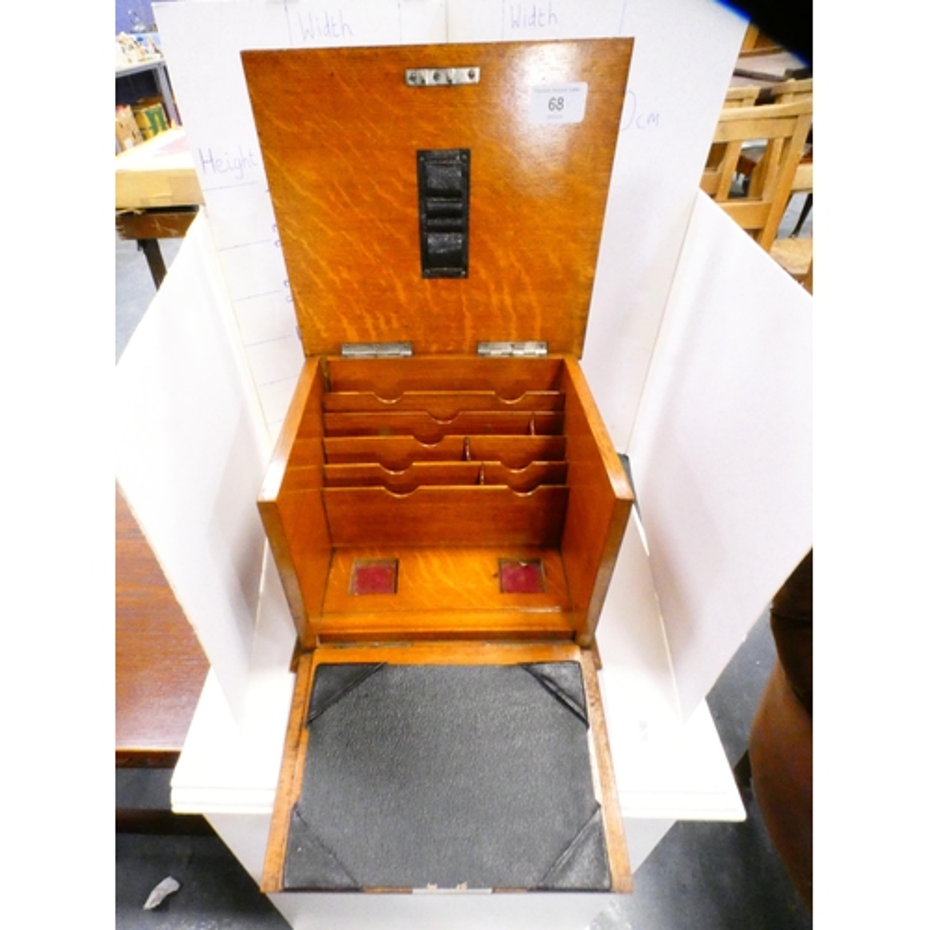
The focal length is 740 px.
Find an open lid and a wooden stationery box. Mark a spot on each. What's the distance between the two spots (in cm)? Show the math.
Open lid: at (439, 188), depth ≈ 66.9 cm
Wooden stationery box: at (443, 464), depth ≈ 71.0 cm
Difference across the image ≈ 24.9 cm
Depth difference = 71.0 − 66.9 = 4.1 cm
Total distance = √(difference across the image² + depth difference²) = √(24.9² + 4.1²) = 25.2 cm
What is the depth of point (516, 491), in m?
0.728
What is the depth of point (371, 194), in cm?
67.1
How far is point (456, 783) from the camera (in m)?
0.620
